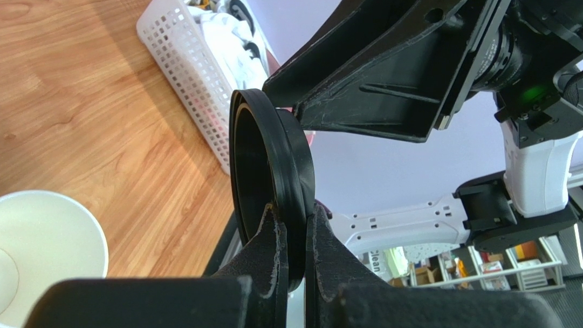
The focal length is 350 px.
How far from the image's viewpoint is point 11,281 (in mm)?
280

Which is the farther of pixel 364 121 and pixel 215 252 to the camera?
pixel 215 252

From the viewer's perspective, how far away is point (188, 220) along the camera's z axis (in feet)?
1.600

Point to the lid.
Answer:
(267,154)

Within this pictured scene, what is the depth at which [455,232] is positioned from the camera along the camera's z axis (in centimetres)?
46.3

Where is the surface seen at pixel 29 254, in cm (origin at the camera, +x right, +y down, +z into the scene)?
(-21.1, 7.3, 28.4)

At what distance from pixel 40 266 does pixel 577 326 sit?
15.933ft

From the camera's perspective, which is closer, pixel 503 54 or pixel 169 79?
pixel 503 54

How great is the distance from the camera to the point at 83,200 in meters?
0.358

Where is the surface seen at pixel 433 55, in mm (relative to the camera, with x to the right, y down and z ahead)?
(74, -56, 180)

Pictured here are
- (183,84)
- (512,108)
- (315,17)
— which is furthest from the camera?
(315,17)

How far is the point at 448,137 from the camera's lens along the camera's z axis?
74.8 centimetres

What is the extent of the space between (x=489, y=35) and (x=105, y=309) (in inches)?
8.08

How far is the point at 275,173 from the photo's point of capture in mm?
122

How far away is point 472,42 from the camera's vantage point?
0.172 metres

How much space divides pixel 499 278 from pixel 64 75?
4.693 meters

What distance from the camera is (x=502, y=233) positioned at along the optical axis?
1.442 ft

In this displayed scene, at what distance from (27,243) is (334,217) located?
14.34 inches
